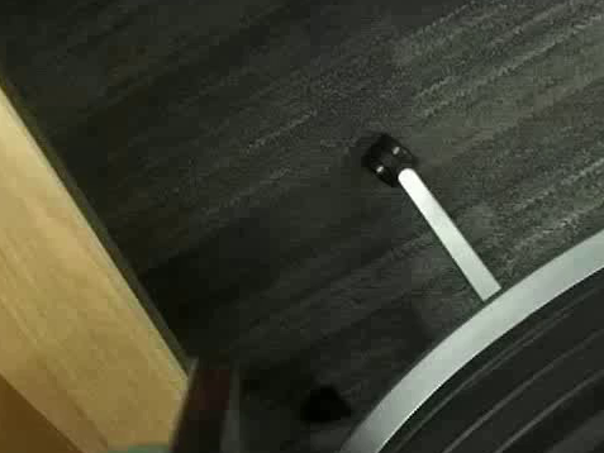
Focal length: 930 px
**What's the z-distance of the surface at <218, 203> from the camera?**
roughly 1.35 m

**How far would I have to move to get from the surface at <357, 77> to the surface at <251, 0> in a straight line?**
roughly 0.18 m

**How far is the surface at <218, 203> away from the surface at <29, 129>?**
roughly 0.77 m

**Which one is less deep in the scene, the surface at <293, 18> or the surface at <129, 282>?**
the surface at <129, 282>

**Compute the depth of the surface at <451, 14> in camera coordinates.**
roughly 1.29 m

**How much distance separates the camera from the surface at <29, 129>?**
roughly 0.58 m

